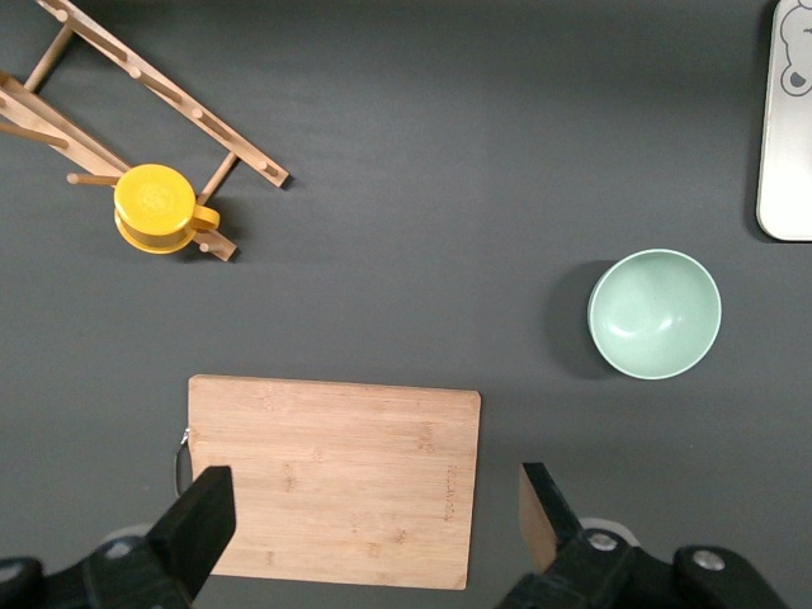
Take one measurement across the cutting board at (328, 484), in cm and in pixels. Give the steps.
Physical size ≈ 23.9 cm
Edge pixels: (323, 580), (335, 384)
Size in the image = sqrt((335 - 323)^2 + (580 - 384)^2) = 196 px
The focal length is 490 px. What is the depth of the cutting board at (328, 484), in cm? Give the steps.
Distance from the camera = focal length * physical size / size in the image = 490 * 23.9 / 196 = 59.8 cm
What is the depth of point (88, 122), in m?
0.540
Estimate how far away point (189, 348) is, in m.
0.565
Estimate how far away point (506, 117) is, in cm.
53.5
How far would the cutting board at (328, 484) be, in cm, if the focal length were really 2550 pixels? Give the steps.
Distance from the camera = focal length * physical size / size in the image = 2550 * 23.9 / 196 = 310.9 cm
